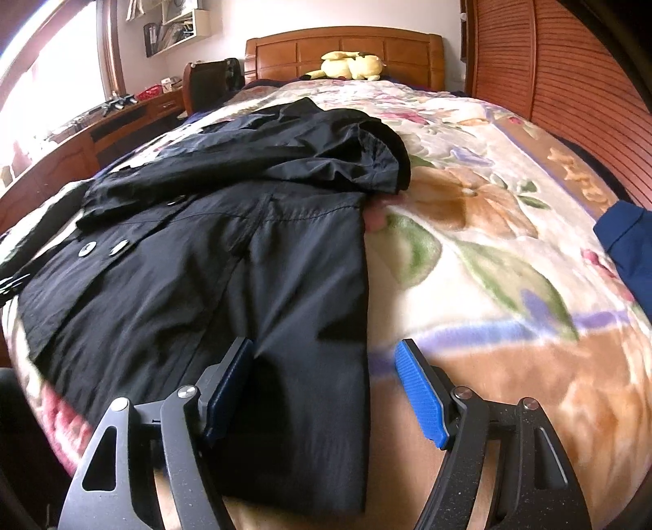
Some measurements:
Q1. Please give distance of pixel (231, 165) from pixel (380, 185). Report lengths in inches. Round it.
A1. ~6 in.

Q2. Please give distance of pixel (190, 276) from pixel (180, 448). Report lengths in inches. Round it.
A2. ~4 in.

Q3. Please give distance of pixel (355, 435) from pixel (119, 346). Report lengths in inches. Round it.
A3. ~5 in.

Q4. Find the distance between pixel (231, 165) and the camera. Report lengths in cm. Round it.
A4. ~23 cm.

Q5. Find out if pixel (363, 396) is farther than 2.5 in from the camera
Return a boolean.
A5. True

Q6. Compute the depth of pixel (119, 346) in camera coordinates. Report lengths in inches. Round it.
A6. ~4 in.

